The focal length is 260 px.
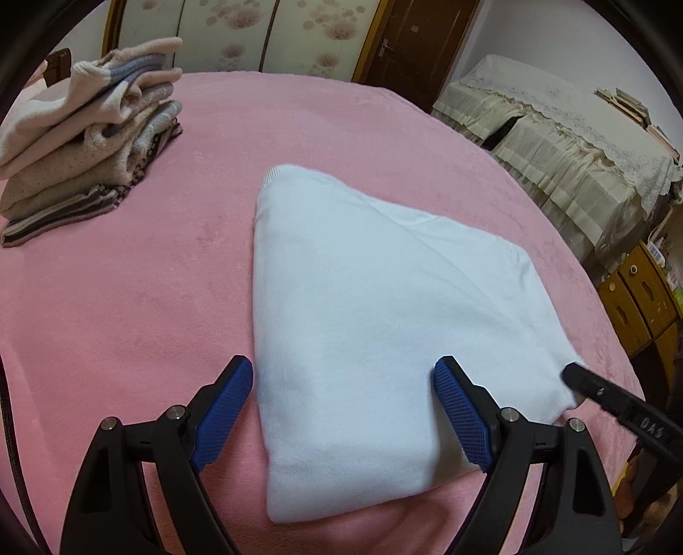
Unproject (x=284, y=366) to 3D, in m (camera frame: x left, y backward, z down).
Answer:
(0.024, -0.110, 0.033)

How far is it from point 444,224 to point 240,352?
21.7cm

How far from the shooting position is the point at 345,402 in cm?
10.0

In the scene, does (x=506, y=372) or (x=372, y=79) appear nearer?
(x=506, y=372)

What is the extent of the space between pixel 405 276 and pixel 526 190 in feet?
3.801

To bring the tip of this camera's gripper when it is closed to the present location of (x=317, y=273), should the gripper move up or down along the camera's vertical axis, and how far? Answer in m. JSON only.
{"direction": "up", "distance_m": 0.044}

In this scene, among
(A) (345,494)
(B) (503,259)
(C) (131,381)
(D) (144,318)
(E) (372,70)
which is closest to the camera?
(A) (345,494)

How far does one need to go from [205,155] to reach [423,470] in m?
0.343

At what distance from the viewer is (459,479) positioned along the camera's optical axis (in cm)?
10.7

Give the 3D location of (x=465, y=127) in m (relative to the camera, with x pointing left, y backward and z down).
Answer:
(-0.729, -1.182, -0.954)

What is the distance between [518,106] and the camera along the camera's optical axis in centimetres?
89.1

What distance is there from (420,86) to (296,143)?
2.794m

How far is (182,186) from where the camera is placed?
0.205 m

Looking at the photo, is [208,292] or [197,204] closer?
[208,292]

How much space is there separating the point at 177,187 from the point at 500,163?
1.328 m

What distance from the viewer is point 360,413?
3.86 inches

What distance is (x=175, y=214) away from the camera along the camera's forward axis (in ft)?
0.589

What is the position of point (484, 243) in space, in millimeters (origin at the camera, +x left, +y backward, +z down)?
(-148, -238, -50)

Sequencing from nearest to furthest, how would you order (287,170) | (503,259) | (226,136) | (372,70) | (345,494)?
1. (345,494)
2. (287,170)
3. (503,259)
4. (226,136)
5. (372,70)

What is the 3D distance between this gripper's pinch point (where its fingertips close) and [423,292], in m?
0.061

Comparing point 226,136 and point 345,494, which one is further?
point 226,136

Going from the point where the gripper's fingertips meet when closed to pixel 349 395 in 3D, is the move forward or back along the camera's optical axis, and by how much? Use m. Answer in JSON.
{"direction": "back", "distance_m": 0.029}

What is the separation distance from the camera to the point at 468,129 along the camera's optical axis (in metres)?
1.144

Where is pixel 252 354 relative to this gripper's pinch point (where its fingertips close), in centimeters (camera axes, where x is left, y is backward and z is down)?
(4.6, -0.1, -0.2)

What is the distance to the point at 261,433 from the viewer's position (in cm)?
10.7

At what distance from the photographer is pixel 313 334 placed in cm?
11.6

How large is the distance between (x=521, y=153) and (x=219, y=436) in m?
1.379
